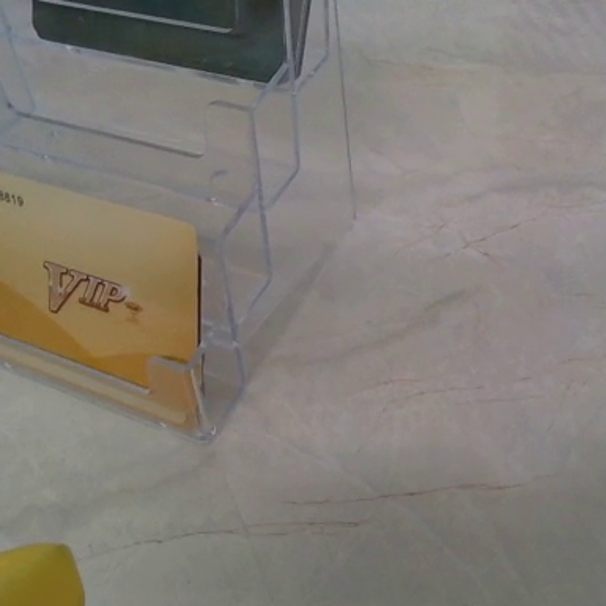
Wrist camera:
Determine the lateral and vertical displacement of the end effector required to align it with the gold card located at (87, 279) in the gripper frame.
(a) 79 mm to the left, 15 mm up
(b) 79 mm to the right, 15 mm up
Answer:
a
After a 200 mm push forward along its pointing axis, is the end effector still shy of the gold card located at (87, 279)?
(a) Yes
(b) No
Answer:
b
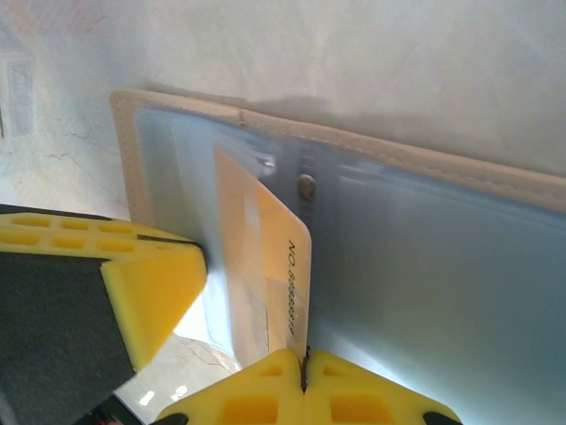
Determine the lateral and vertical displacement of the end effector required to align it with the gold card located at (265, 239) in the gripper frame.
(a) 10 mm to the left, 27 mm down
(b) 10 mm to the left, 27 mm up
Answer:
b
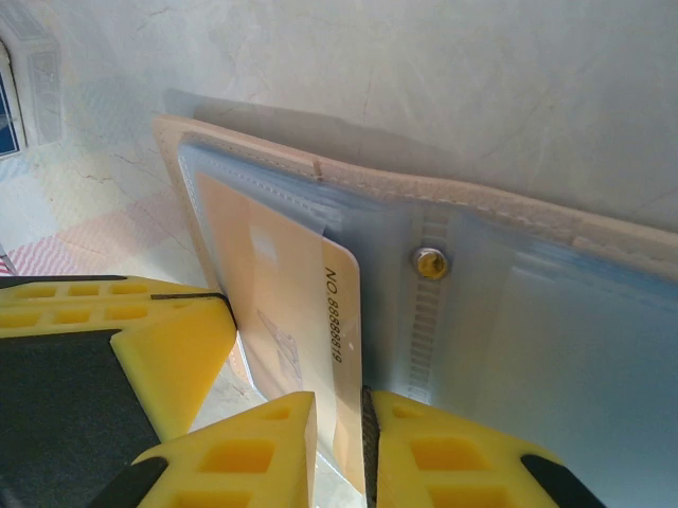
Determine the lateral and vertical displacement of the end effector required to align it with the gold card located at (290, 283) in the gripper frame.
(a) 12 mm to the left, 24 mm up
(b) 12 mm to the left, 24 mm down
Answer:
a
